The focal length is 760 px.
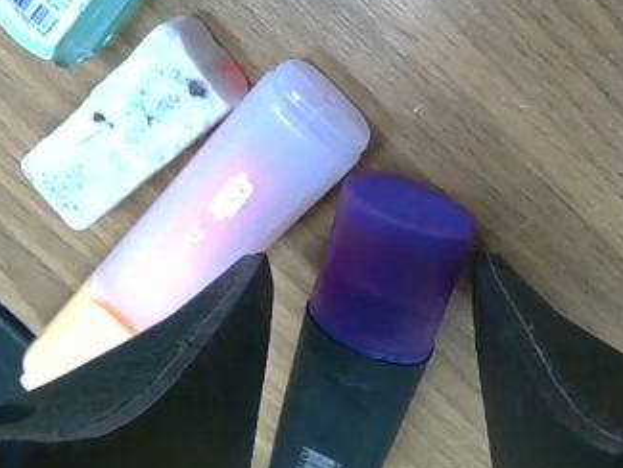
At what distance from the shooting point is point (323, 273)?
6.01 inches

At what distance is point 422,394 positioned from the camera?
17.2 centimetres

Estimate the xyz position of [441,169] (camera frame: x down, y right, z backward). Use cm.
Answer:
(-1.2, 2.5, -14.3)

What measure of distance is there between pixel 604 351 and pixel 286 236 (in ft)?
0.280

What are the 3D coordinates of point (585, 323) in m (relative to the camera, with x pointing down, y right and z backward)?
(0.018, 0.055, -0.147)

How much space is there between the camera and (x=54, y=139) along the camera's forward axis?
0.164 metres

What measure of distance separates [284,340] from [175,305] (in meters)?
0.028

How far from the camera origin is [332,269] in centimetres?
14.8

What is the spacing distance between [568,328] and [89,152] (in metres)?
0.105

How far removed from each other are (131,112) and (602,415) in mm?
110

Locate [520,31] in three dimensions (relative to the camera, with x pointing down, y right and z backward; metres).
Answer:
(-0.035, 0.036, -0.125)

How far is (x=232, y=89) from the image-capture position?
0.476 ft

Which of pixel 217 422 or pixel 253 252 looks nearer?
pixel 217 422

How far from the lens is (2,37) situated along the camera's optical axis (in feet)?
0.562

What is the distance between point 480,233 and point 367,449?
5.6 centimetres

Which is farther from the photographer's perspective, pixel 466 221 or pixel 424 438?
pixel 424 438

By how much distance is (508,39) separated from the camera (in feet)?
0.413

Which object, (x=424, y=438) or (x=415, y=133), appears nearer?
(x=415, y=133)

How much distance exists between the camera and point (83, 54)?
153 mm

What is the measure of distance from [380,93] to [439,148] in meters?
0.015

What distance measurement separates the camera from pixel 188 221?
156 millimetres

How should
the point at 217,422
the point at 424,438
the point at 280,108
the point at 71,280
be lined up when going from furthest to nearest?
the point at 71,280, the point at 424,438, the point at 280,108, the point at 217,422

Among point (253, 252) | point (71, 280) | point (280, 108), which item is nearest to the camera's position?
point (280, 108)
